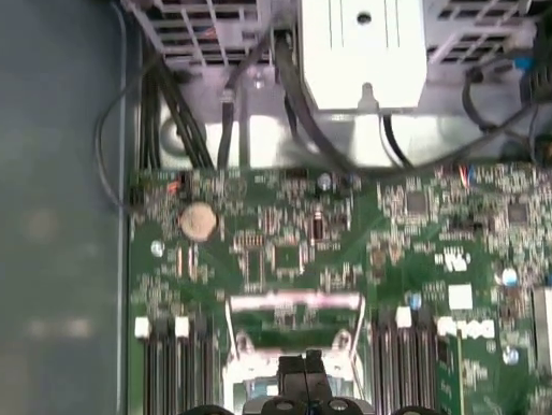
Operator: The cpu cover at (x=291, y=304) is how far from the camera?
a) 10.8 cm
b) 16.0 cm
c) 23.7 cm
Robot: c
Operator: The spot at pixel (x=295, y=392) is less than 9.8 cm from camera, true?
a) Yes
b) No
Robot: b
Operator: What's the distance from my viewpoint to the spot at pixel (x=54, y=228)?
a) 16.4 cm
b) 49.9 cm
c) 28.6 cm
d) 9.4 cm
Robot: a
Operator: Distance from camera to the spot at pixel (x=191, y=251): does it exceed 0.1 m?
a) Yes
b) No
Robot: a
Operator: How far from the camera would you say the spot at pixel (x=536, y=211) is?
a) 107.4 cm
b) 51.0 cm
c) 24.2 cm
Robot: c
